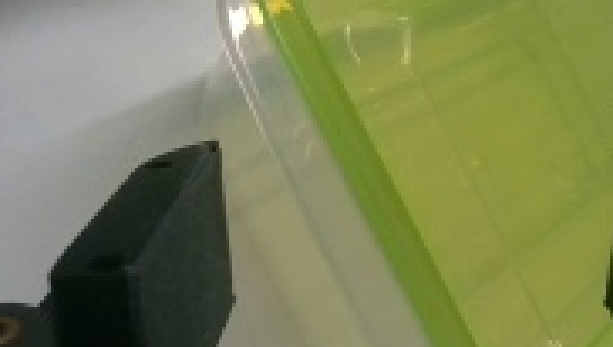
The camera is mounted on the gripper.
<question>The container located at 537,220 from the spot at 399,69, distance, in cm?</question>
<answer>5.4 cm</answer>
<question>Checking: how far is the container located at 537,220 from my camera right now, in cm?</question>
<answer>18.7 cm</answer>
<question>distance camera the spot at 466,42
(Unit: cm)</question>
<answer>19.2 cm</answer>
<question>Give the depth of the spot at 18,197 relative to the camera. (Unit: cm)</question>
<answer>12.2 cm</answer>
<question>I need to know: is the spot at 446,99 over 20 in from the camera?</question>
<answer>No</answer>
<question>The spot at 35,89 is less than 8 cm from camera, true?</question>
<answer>No</answer>
